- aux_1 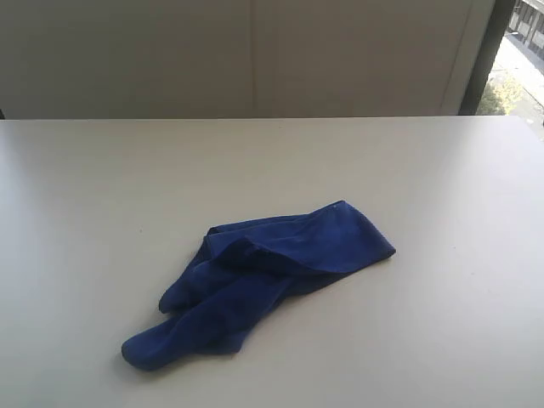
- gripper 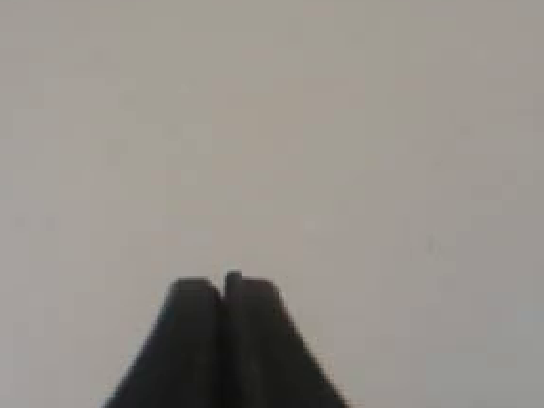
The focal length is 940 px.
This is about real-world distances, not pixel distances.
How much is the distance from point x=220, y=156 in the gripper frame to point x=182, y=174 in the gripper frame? Around 1.4 cm.
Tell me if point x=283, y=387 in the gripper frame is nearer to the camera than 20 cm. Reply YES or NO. YES.
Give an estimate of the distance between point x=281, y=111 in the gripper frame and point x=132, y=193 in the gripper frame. Around 5.9 cm.
